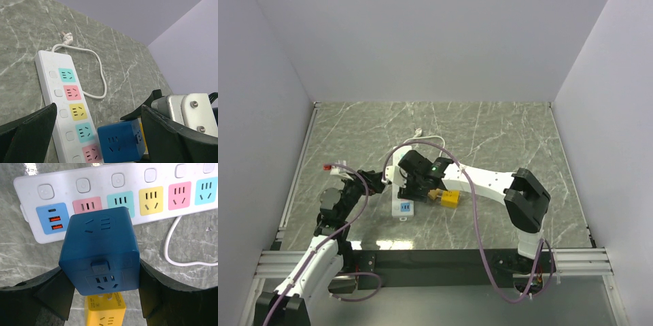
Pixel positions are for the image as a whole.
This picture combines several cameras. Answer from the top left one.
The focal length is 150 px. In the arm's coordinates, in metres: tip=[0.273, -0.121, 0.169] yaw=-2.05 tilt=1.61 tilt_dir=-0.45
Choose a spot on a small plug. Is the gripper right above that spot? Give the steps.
Small plug: at (65, 36)
Where the gripper would land: (42, 151)
Error right in the image: about -0.038 m (measured parallel to the ground, though from here the point appears right of the landing spot)
Error up in the image: about 0.294 m
Image right, in the arm's axes = (cos(yaw), sin(yaw)) = (cos(-2.05), sin(-2.05)) = (-0.461, -0.887)
Image up, in the arm's axes = (-sin(yaw), cos(yaw)) = (0.887, -0.461)
Move = error right * image right + error up * image up = -0.038 * (-0.461, -0.887) + 0.294 * (0.887, -0.461) = (0.278, -0.102) m
Target = tip + move = (0.273, -0.121) + (0.278, -0.102) = (0.551, -0.223) m
Length of the move = sqrt(0.278^2 + (-0.102)^2) = 0.296 m
Lined up (within 0.02 m)? 0.296 >= 0.02, so no
